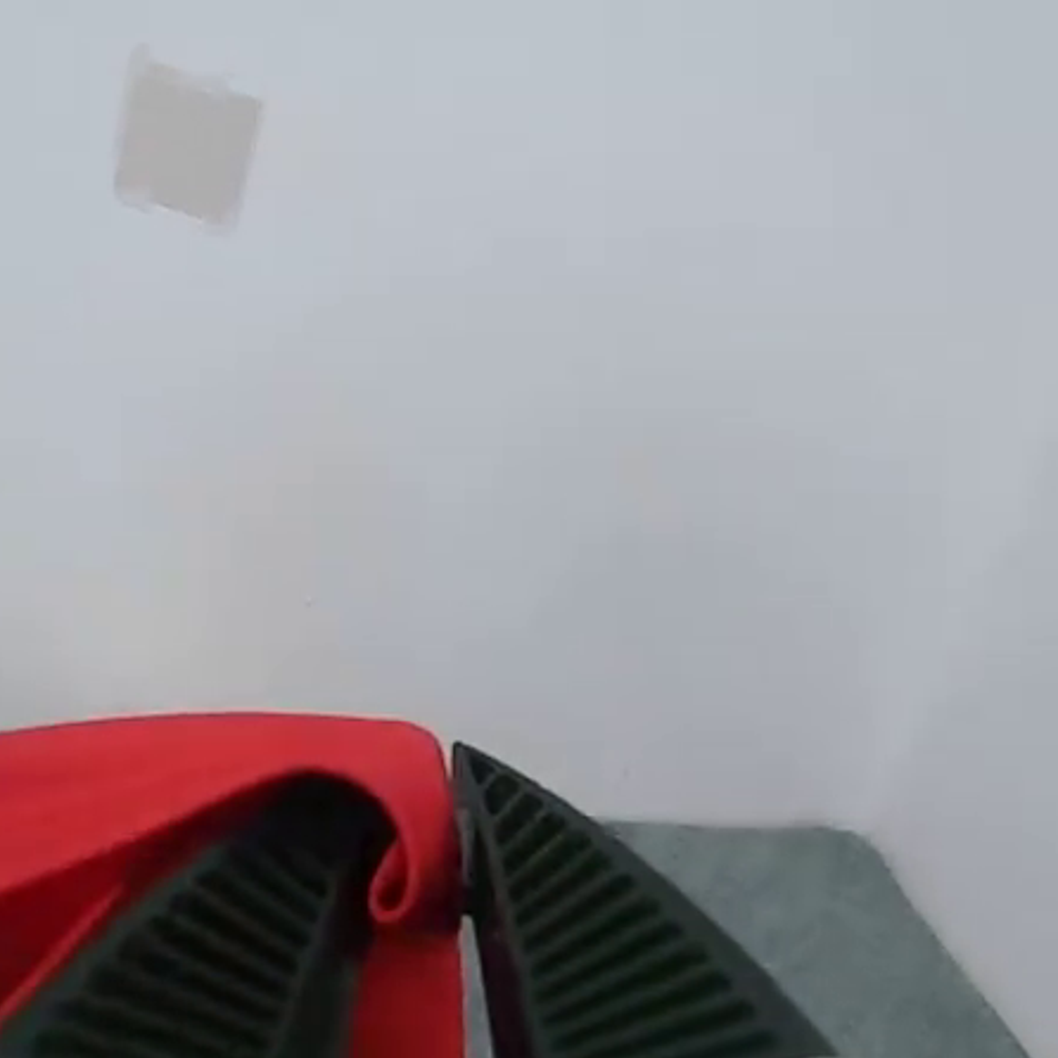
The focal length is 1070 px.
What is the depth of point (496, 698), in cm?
67.3
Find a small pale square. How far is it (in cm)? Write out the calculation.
Location: (188, 136)
Opposite edges: (166, 209), (199, 78)
Size in the image = sqrt((199 - 166)^2 + (209 - 78)^2) = 135 px
Actual size ≈ 6.0 cm
Depth = focal length * actual size / size in the image = 1070 * 6.0 / 135 = 47.6 cm
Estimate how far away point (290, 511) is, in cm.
58.8
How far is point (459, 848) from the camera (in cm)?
12.1
